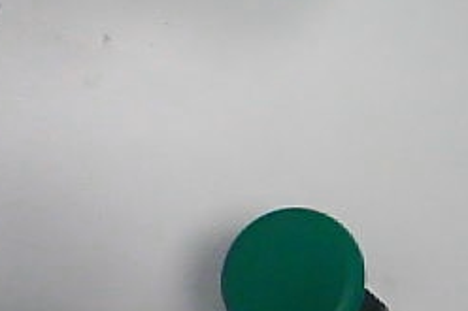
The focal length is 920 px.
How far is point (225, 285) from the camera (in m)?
0.241
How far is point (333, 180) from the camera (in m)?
0.327
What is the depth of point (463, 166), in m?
0.320
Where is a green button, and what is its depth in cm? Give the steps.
Pixel: (293, 264)
Edges: (221, 279), (363, 279)
Apparent size = 363 - 221 = 142 px
Real size ≈ 3.7 cm
Depth = focal length * real size / apparent size = 920 * 3.7 / 142 = 24.0 cm
